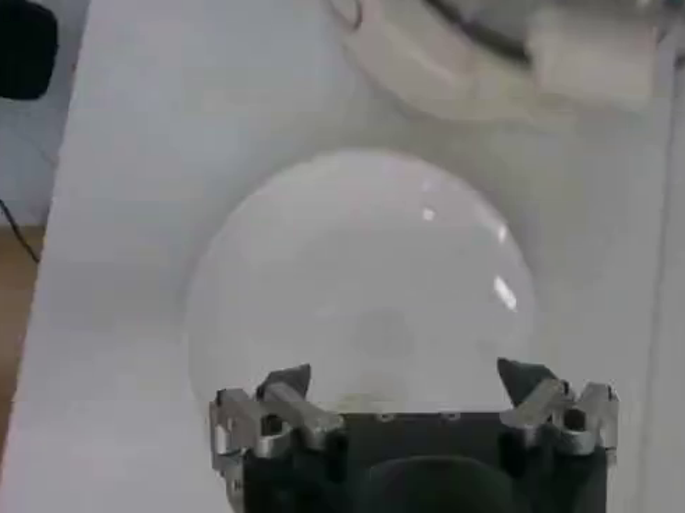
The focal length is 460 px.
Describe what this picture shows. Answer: A robot gripper is held over a pale surface with a shiny round dish on it, next to a partly visible cream-coloured object.
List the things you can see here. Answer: A white plate, a white tabletop, a black and silver gripper, part of a pale appliance-like object, a dark object in the corner and a thin black cable.
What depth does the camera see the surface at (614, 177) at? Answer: 18.4 in.
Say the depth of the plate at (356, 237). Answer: 16.0 in.
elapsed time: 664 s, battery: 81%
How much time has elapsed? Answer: 664 s
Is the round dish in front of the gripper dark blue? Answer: No, the round dish is white.
